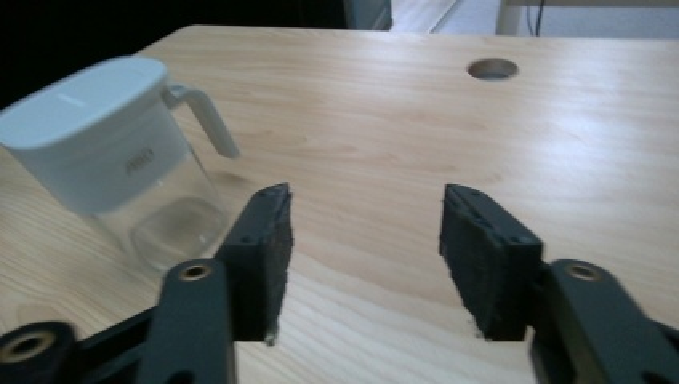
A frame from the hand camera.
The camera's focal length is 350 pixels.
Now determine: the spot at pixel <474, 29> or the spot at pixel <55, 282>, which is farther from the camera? The spot at pixel <474, 29>
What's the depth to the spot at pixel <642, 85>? 29.8 cm
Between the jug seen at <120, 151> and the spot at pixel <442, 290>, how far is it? 19.0 cm
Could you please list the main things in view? Lidded container, wooden tabletop, black gripper fingers
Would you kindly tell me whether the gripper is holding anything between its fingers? No, it is empty.
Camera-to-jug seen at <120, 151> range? 18.2 cm
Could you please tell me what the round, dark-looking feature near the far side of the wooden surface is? A round hole in the tabletop
